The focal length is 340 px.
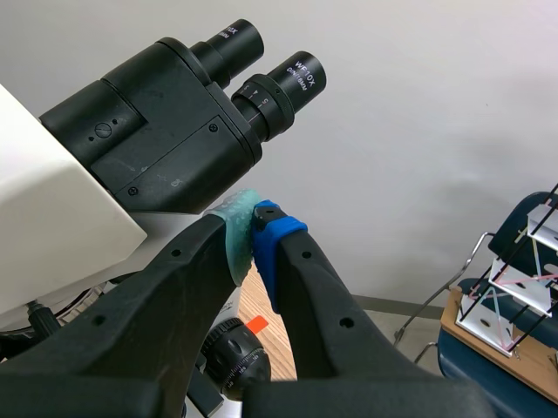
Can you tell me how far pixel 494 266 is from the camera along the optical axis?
1.002 m

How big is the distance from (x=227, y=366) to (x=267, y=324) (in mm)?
218

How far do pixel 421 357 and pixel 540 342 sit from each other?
402 mm

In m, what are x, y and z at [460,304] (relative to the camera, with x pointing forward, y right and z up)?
(1.063, 0.554, -0.306)

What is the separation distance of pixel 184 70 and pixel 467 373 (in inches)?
40.79

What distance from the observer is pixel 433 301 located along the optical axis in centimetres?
144.9

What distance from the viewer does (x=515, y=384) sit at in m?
0.900

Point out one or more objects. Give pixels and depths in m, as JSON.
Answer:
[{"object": "twin eyepiece", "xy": [233, 40], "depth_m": 0.211}]

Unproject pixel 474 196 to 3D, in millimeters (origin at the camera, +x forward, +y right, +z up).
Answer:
(1160, 651, 37)

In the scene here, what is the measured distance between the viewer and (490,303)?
1.074 m

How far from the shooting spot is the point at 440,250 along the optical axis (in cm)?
129.9

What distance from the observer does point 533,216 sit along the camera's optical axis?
2.900 ft

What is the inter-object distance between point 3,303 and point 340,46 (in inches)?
36.82

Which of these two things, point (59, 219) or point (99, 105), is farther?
point (99, 105)

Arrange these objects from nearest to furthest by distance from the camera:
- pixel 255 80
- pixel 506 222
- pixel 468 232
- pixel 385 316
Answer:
pixel 255 80 → pixel 506 222 → pixel 468 232 → pixel 385 316

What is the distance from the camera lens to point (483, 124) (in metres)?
1.011

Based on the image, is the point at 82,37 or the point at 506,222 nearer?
the point at 82,37

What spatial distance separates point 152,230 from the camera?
16.1 centimetres
